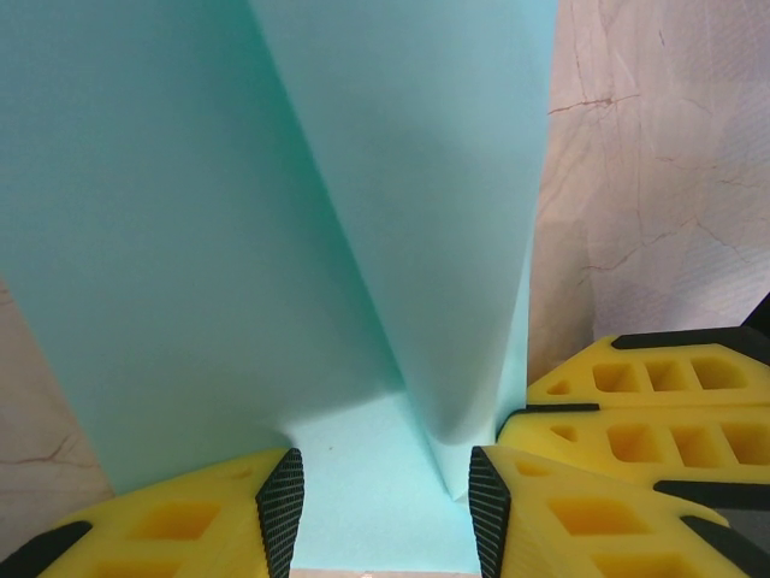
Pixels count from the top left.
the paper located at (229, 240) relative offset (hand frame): 2.2 centimeters left, 4.9 centimeters up, 0.3 centimeters back
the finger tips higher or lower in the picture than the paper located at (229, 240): lower
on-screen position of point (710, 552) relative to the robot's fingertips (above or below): below
